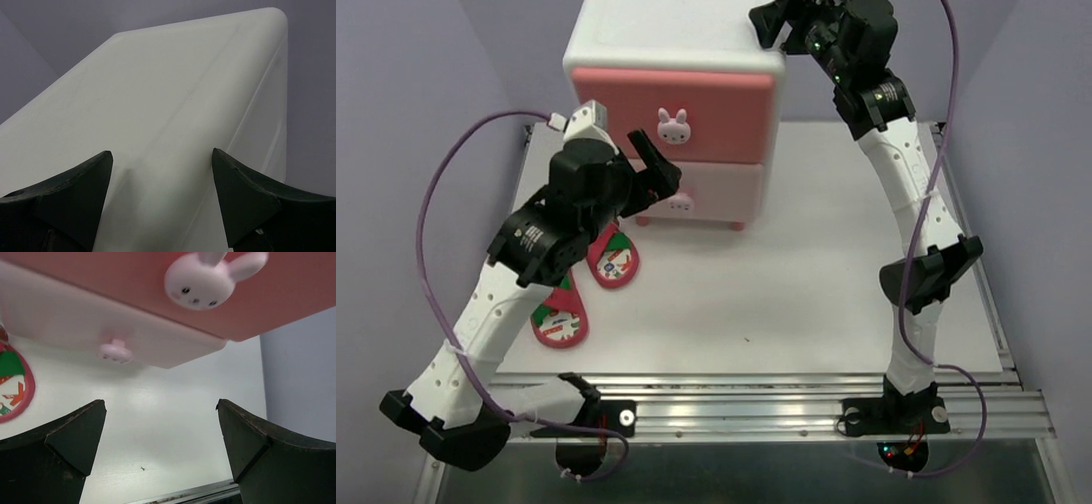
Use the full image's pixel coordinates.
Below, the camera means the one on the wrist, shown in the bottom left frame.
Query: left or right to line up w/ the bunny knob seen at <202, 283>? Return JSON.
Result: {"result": "right"}
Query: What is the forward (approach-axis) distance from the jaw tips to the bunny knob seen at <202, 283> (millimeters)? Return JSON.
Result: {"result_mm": 66}
